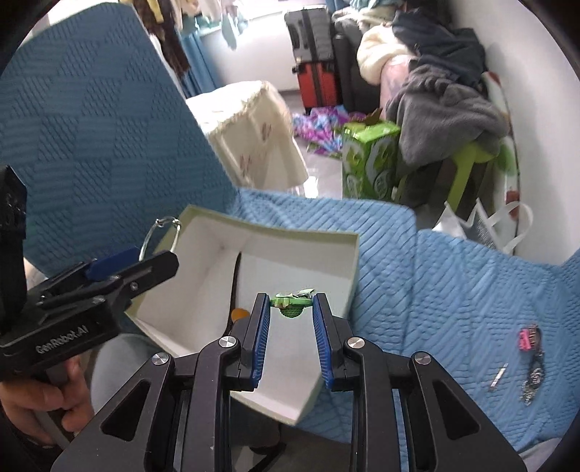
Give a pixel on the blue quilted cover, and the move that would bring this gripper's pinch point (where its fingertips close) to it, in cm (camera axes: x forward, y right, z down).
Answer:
[435,276], offset (13.0, 20.5, 1.1)

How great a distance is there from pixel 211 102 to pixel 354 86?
938 millimetres

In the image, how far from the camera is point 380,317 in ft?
0.823

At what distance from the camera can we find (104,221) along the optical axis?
22.2cm

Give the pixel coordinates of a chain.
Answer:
(534,378)

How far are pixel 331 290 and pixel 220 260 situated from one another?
0.619ft

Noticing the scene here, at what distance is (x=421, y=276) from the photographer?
0.864 feet

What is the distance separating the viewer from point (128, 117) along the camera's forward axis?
0.214 metres

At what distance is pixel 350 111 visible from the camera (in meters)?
1.179

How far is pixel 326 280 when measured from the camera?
0.290 m

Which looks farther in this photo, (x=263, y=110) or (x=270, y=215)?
(x=263, y=110)

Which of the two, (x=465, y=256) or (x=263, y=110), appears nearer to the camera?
(x=465, y=256)

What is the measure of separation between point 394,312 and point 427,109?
1.714 ft

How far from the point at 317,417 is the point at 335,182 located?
956 mm

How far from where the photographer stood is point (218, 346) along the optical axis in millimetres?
75

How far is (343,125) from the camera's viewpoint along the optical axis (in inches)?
44.82

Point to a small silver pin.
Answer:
(498, 377)

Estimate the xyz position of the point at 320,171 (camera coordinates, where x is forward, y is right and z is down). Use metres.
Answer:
(1.061, 0.164, -0.354)

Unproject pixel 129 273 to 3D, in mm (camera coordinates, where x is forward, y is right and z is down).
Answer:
(103, -91, 18)

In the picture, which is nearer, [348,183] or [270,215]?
[270,215]

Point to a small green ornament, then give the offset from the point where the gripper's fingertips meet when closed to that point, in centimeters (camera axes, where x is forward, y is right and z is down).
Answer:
[292, 307], offset (-0.3, 0.1, 0.1)
